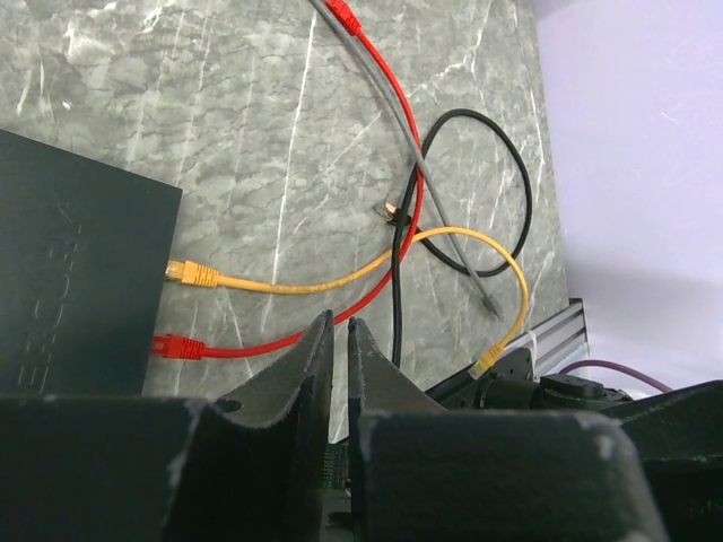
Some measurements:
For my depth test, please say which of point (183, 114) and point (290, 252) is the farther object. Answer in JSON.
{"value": "point (290, 252)"}
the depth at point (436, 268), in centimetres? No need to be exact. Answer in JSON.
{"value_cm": 44}
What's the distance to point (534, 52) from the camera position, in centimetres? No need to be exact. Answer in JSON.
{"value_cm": 60}
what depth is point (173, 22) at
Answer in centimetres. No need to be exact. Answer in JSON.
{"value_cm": 27}
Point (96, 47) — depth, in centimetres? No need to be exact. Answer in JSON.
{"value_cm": 24}
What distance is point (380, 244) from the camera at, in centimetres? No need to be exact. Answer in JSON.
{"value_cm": 39}
